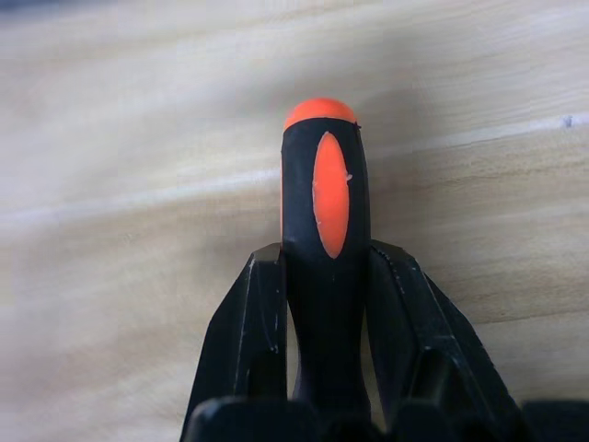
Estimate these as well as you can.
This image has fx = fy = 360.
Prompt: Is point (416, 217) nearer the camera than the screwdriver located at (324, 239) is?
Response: no

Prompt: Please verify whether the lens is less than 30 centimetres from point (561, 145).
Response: yes

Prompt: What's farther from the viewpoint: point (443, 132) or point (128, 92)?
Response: point (128, 92)

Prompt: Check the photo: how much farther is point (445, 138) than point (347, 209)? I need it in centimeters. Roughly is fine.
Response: 4 centimetres

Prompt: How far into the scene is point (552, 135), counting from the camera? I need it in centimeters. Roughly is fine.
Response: 12 centimetres

